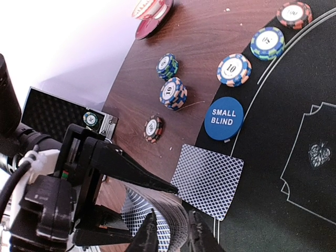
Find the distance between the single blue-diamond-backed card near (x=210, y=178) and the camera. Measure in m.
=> Somewhere near 0.176 m.
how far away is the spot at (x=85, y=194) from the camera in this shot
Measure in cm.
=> 12.6 cm, roughly.
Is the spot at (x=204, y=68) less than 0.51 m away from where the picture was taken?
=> yes
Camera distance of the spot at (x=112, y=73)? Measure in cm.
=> Somewhere near 57.5 cm.
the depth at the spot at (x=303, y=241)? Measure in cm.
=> Roughly 9.0 cm.
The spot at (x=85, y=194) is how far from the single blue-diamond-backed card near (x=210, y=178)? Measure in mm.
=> The distance is about 122 mm.
